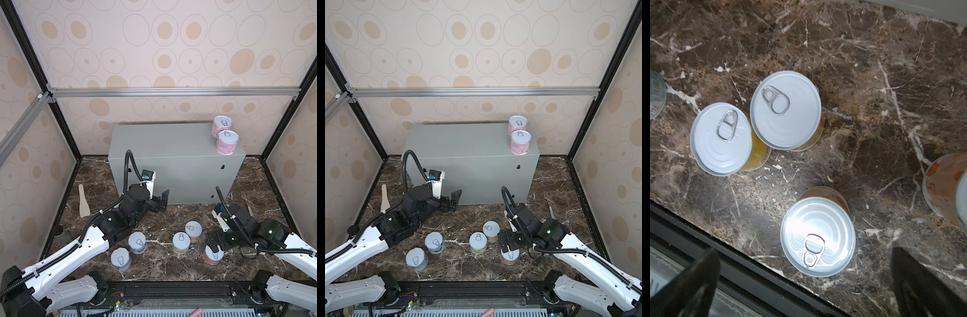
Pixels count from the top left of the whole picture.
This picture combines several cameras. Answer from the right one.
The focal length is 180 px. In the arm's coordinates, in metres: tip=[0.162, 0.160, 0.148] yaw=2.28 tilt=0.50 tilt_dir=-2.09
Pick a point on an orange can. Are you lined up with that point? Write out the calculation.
Orange can: at (818, 235)
Where the gripper would land: (817, 211)
Gap right in the image ≈ 0.000 m
Gap up in the image ≈ -0.024 m
Image right, in the arm's axes = (cos(yaw), sin(yaw)) = (cos(2.28), sin(2.28)) = (-0.651, 0.759)
Image up, in the arm's axes = (-sin(yaw), cos(yaw)) = (-0.759, -0.651)
Move = gap right × image right + gap up × image up = 0.000 × (-0.651, 0.759) + (-0.024) × (-0.759, -0.651) = (0.018, 0.016) m
Goal = tip + move = (0.162, 0.160) + (0.018, 0.016) = (0.180, 0.176) m
Length of the move = √(0.018² + 0.016²) = 0.024 m
Lined up (within 0.02 m)? 0.024 ≥ 0.02, so no
